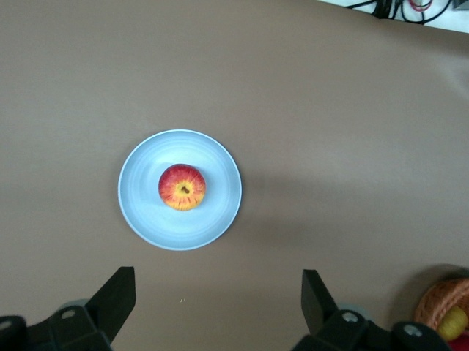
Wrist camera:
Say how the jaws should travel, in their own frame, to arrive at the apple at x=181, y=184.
72 mm to the left / 31 mm up / 259 mm forward
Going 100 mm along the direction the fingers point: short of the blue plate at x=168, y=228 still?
Yes
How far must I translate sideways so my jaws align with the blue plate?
105 mm to the left
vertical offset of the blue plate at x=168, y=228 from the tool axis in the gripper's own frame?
50 mm down
